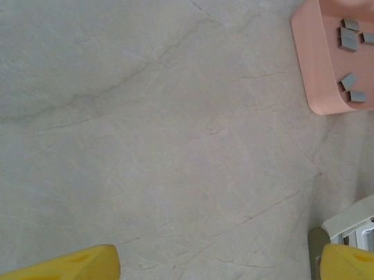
What is the depth gap between the gripper fingertips and the tray @ (312, 73), along the approach direction only? 8.3 in.
The tray @ (312, 73) sits on which side of the fingers, left or right? Right.
Per the end effector's camera, does it need to go up or down to point at the tray @ (312, 73)? Up.
